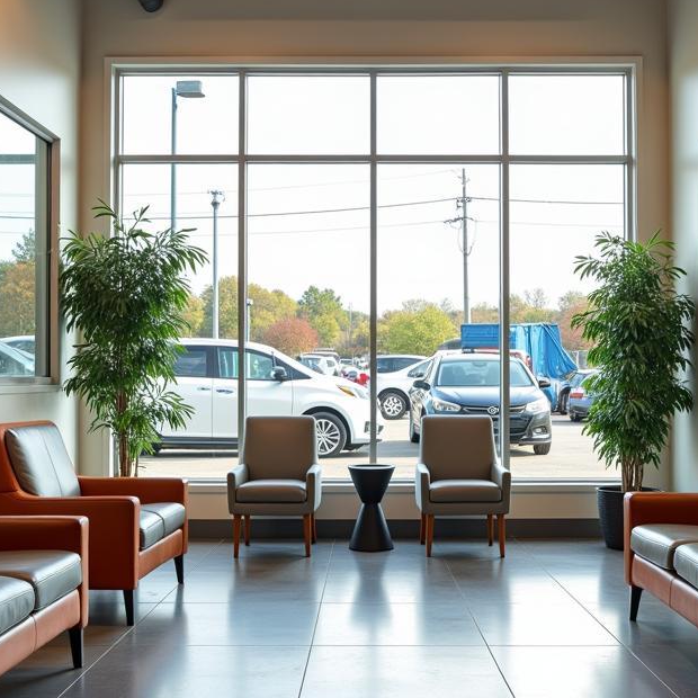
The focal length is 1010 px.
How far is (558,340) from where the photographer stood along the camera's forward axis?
8.25m

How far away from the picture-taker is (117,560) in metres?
5.26

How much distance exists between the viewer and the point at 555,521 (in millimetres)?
8100

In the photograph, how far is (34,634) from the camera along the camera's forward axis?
3996 millimetres

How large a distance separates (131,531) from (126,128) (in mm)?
4201

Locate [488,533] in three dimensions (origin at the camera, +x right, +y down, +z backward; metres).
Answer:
(1.06, 1.41, -7.71)

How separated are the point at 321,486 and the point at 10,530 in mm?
3493

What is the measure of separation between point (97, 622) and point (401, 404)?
359cm

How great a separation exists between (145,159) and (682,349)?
4497 millimetres

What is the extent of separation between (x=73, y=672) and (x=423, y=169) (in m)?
5.19

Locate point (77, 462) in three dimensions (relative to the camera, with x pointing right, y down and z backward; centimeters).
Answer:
(-216, 90, -808)

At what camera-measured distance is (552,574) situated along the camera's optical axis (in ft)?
21.5

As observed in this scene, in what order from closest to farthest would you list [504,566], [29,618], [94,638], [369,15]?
[29,618], [94,638], [504,566], [369,15]

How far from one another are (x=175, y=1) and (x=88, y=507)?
183 inches

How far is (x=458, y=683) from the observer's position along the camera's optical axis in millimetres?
4188

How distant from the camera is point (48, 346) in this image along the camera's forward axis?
24.1ft

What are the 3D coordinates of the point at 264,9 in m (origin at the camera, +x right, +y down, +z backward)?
(-0.68, -2.72, -8.19)

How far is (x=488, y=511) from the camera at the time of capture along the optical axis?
23.7 ft

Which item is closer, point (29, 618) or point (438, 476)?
point (29, 618)

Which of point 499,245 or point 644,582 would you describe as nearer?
point 644,582

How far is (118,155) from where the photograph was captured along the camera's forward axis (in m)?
8.32

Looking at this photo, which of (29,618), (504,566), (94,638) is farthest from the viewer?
(504,566)
